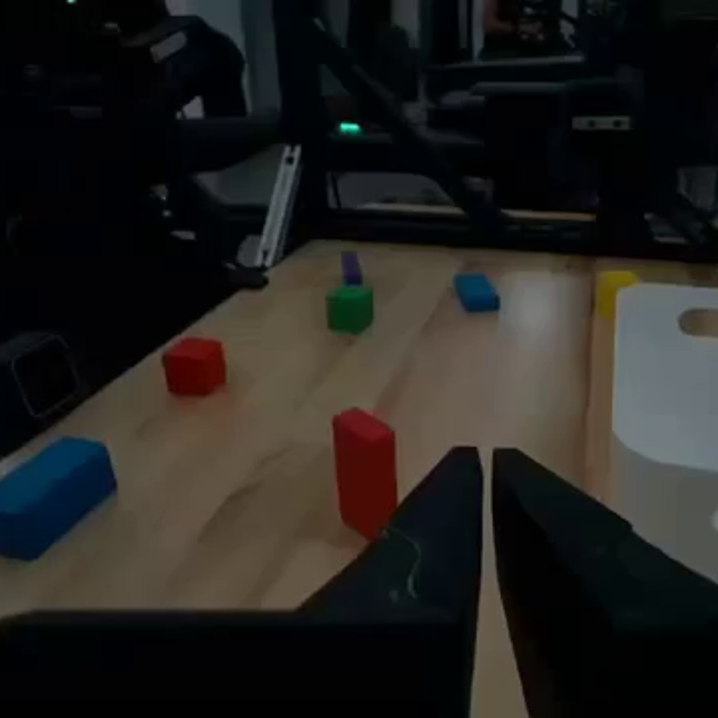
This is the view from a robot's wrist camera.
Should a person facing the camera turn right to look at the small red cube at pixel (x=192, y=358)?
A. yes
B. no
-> A
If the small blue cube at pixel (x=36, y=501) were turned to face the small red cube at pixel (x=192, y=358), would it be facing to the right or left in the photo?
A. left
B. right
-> B
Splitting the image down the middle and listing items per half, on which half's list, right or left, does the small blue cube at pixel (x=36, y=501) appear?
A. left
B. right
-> A
